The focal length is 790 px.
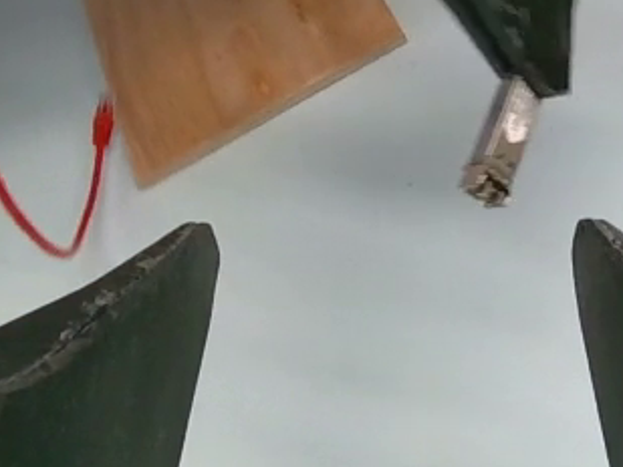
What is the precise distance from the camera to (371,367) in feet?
1.566

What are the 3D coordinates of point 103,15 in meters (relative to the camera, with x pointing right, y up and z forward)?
(-0.169, 0.179, 0.650)

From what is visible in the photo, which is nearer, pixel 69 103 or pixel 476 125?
pixel 476 125

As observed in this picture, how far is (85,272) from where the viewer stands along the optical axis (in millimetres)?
578

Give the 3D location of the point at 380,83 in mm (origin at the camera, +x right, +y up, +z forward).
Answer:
(48, 105, 543)

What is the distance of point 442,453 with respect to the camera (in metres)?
0.446

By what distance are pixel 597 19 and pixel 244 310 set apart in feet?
0.996

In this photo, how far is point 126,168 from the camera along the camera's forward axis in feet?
1.953

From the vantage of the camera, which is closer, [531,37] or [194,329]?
[194,329]

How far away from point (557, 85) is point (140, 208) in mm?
382

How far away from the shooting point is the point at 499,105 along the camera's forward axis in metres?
0.258

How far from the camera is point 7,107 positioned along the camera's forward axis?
662 mm

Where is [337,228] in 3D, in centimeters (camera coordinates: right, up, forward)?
(1.8, 0.4, 51.7)

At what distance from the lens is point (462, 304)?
0.470 meters

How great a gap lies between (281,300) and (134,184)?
0.504 ft

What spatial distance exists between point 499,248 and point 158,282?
1.240ft

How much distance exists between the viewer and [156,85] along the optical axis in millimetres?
604

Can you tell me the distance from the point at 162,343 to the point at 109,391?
2.0 cm

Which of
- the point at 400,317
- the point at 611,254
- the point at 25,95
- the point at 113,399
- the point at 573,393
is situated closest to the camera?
the point at 113,399

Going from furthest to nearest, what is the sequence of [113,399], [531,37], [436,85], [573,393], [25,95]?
1. [25,95]
2. [436,85]
3. [573,393]
4. [531,37]
5. [113,399]

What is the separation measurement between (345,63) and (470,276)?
178 millimetres

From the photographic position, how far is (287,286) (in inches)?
20.31

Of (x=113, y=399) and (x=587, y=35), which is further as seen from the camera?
(x=587, y=35)
